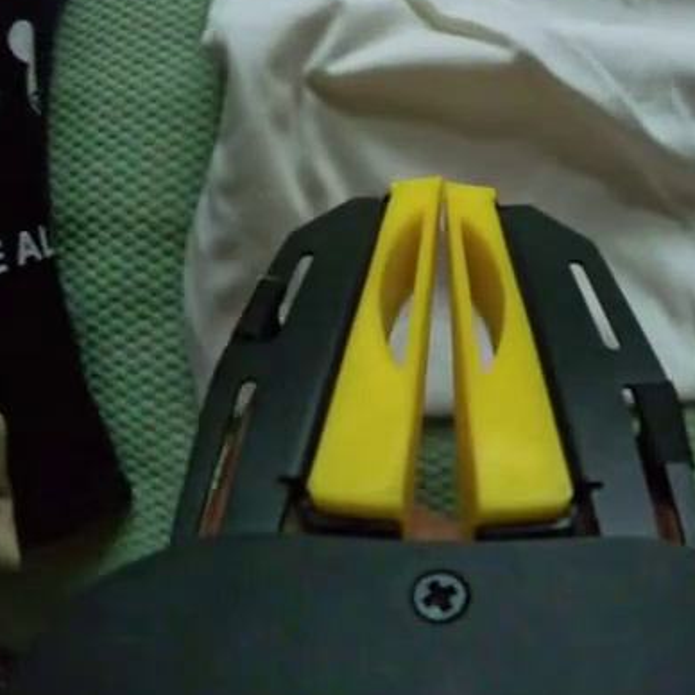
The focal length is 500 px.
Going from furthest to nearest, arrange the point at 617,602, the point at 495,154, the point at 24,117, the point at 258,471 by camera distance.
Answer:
the point at 495,154
the point at 24,117
the point at 258,471
the point at 617,602

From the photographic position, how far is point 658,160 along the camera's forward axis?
0.194 m

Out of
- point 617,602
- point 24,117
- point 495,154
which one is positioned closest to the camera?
point 617,602

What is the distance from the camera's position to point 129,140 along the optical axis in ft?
0.718

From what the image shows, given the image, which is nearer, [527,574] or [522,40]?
[527,574]

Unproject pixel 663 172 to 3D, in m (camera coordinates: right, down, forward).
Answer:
(0.150, -0.078, 0.198)

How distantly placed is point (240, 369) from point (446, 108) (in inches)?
6.47

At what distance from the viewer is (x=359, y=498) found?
7.1 cm

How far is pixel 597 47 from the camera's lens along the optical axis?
0.190 metres

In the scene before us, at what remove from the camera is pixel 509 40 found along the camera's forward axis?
177 millimetres

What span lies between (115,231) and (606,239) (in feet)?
0.757

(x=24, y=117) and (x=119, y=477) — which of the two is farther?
(x=119, y=477)

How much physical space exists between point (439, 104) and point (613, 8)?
0.403ft

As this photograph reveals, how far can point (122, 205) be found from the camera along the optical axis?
220mm

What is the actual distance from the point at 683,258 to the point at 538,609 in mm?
222

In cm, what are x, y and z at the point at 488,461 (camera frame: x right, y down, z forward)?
(2.0, 1.7, 7.1)

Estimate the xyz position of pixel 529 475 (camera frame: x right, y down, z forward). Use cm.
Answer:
(2.5, 1.9, 6.9)

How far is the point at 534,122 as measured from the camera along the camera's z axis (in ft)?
0.643

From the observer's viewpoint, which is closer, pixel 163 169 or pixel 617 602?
pixel 617 602

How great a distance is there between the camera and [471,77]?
0.607ft

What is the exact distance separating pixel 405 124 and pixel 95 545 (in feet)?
0.827

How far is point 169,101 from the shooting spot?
0.712 feet

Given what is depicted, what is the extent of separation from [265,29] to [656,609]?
8.77 inches
